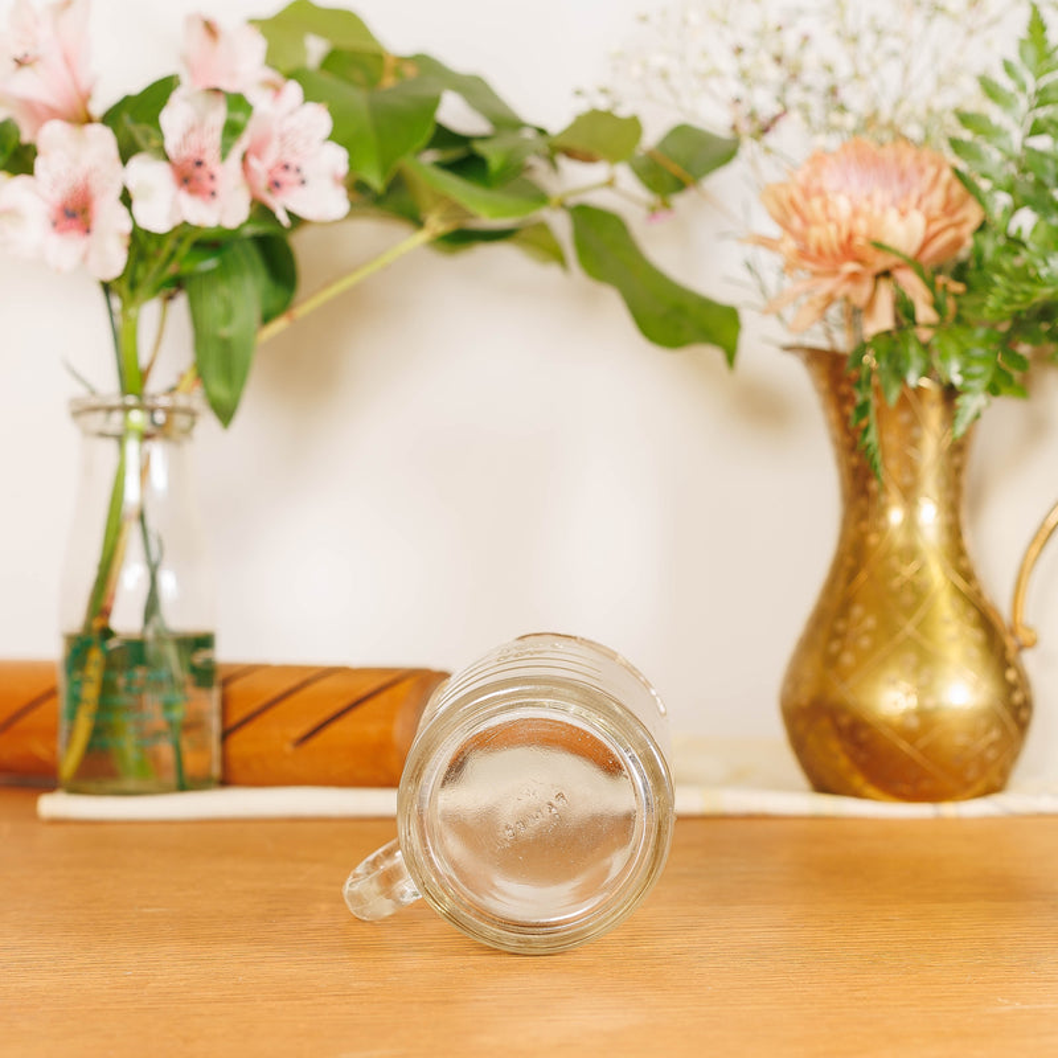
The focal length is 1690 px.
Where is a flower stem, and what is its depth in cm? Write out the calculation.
Location: (353, 278)
Endpoints: (257, 337), (451, 225)
Apparent size = sqrt((451 - 257)^2 + (337 - 225)^2) = 224 px
Physical size ≈ 8.9 cm
Distance from the camera = focal length * physical size / apparent size = 1690 * 8.9 / 224 = 67.1 cm
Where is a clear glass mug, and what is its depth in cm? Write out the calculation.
Location: (529, 799)
Endpoints: (442, 915), (630, 667)
Apparent size = sqrt((630 - 442)^2 + (915 - 667)^2) = 311 px
Physical size ≈ 8.0 cm
Distance from the camera = focal length * physical size / apparent size = 1690 * 8.0 / 311 = 43.5 cm
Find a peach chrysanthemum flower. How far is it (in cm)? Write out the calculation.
Location: (864, 220)
Endpoints: (769, 304), (959, 183)
Apparent size = sqrt((959 - 769)^2 + (304 - 183)^2) = 225 px
Physical size ≈ 7.7 cm
Distance from the camera = focal length * physical size / apparent size = 1690 * 7.7 / 225 = 57.8 cm
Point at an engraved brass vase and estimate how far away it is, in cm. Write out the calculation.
Location: (901, 619)
Endpoints: (841, 357), (917, 798)
Apparent size = sqrt((917 - 841)^2 + (798 - 357)^2) = 448 px
Physical size ≈ 16.0 cm
Distance from the camera = focal length * physical size / apparent size = 1690 * 16.0 / 448 = 60.4 cm
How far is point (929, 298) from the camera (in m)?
0.575
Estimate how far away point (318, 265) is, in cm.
74.4
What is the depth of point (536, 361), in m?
0.744
